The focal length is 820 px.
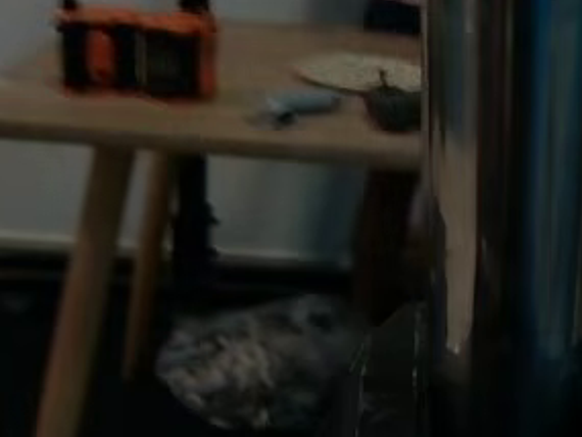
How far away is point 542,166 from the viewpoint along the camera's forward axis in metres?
0.07

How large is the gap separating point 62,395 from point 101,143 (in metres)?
0.28

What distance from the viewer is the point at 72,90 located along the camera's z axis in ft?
2.69

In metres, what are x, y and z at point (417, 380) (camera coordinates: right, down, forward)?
(0.013, 0.016, 0.080)

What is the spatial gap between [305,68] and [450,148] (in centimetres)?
90.0

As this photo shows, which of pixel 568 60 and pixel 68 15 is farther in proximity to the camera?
pixel 68 15

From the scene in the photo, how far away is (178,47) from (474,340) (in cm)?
75.2

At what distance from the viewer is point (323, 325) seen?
1378 mm

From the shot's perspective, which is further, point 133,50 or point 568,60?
point 133,50

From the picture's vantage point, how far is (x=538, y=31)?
2.63 inches

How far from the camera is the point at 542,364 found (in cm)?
7.4

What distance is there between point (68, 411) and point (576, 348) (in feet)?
2.81

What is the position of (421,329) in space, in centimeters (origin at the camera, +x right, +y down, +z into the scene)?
(1.4, 1.2, 8.7)

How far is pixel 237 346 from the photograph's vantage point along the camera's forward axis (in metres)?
1.37

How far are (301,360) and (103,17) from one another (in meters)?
0.71

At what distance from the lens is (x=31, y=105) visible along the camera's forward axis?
0.78 metres

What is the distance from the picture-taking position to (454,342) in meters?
0.08

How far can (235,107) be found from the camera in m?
0.82

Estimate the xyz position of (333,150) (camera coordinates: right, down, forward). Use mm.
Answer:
(40, -62, 747)
